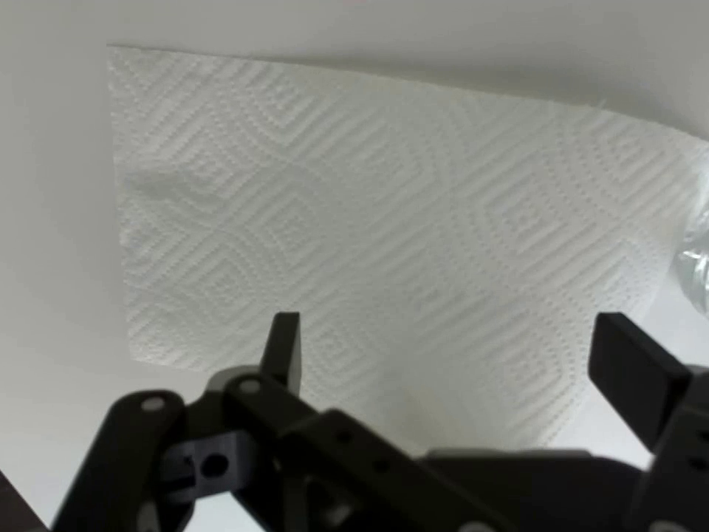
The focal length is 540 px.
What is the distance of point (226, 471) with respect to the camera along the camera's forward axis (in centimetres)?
11.5

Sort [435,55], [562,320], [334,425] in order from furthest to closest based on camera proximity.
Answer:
[562,320] > [435,55] > [334,425]

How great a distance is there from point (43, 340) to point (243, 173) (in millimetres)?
148

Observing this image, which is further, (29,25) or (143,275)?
(143,275)

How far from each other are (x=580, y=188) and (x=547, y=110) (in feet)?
0.122

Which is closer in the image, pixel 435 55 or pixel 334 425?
pixel 334 425

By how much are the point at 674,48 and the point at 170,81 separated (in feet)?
0.679

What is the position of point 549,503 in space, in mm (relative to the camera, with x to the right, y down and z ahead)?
(30, 37, 85)

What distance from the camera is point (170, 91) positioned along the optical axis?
23.4 centimetres

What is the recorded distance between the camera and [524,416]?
0.280 metres

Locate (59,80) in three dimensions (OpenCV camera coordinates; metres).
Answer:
(-0.129, -0.081, 0.235)

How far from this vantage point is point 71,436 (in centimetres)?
31.1

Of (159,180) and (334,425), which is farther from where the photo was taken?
(159,180)

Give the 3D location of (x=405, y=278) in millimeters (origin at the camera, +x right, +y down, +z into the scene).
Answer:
(24, 6, 262)

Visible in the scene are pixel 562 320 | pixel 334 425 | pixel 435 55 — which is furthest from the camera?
pixel 562 320

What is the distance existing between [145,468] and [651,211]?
8.99 inches

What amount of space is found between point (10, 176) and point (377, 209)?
0.567 ft

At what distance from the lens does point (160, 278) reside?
10.53 inches

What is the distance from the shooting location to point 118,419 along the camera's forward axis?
0.335 ft

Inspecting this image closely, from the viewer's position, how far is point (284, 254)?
25.9cm

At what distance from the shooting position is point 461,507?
0.074 metres

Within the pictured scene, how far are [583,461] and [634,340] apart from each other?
0.180 ft

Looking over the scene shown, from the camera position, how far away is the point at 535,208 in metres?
0.242
